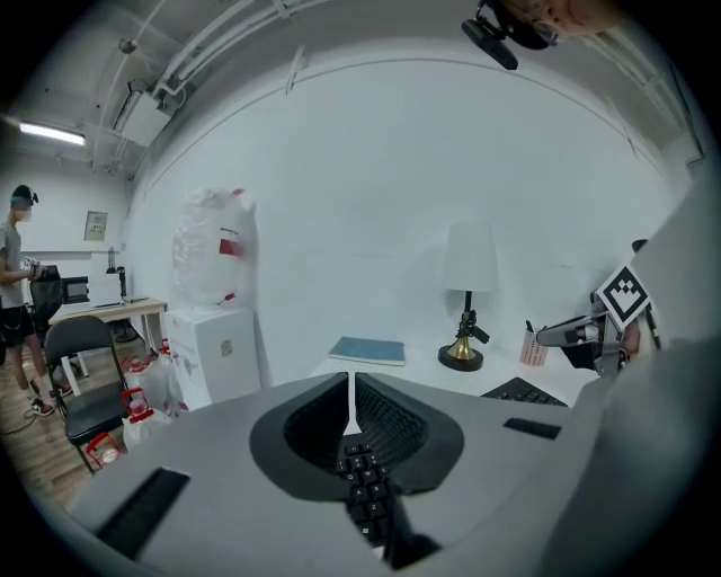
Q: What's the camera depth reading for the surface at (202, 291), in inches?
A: approximately 20.0 inches
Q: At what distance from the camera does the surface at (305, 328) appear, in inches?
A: approximately 25.1 inches
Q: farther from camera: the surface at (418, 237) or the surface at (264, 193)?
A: the surface at (264, 193)
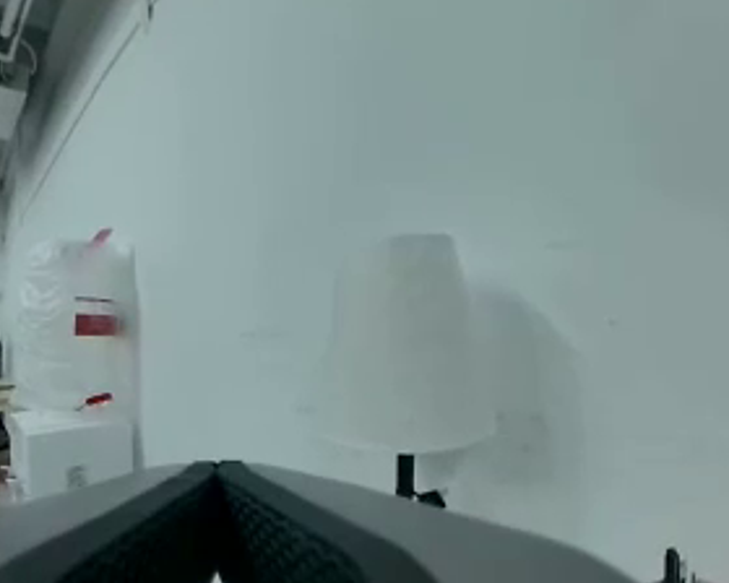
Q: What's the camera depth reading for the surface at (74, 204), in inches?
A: approximately 54.4 inches
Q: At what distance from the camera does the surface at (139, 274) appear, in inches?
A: approximately 36.5 inches
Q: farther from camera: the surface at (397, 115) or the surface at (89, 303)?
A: the surface at (89, 303)
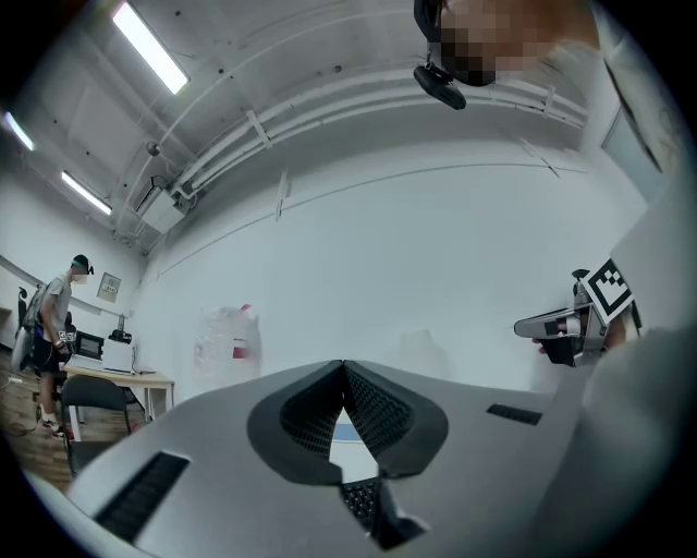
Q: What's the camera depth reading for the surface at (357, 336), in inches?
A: approximately 28.6 inches
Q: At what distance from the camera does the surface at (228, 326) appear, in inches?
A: approximately 28.2 inches
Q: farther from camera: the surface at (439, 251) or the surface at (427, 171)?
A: the surface at (427, 171)
